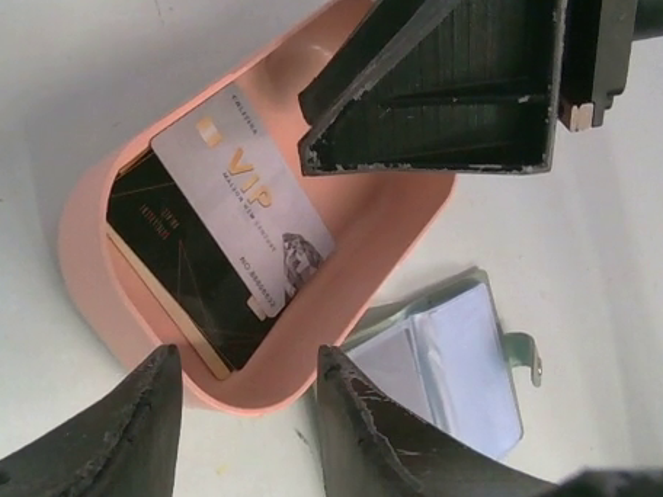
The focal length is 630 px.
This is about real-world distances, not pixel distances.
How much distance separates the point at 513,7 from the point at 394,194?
0.129m

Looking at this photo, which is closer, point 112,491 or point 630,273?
point 112,491

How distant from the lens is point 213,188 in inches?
9.58

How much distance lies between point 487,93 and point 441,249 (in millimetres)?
162

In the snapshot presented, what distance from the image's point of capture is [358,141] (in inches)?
8.52

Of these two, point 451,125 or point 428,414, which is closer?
point 451,125

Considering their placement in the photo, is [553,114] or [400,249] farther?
[400,249]

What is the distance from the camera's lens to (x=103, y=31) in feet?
0.747

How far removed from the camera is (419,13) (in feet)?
0.649

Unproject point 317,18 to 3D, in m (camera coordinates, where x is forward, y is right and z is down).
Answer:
(0.267, -0.007, -0.096)

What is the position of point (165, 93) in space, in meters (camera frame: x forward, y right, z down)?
(0.242, -0.066, -0.061)

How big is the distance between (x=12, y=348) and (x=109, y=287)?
0.044 meters

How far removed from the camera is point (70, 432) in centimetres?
8.7

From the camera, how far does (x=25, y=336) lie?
18.9cm

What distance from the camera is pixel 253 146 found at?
0.263m

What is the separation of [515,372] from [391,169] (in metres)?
0.220

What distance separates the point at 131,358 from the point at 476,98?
0.135 meters

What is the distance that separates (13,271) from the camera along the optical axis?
0.190 m

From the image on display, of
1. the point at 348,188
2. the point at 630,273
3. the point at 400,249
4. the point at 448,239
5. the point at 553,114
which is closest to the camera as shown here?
the point at 553,114

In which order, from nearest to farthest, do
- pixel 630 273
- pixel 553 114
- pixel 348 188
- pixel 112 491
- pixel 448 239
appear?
pixel 112 491
pixel 553 114
pixel 348 188
pixel 448 239
pixel 630 273

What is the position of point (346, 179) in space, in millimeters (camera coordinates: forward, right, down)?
(302, 6, -32)

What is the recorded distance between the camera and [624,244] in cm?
53.8
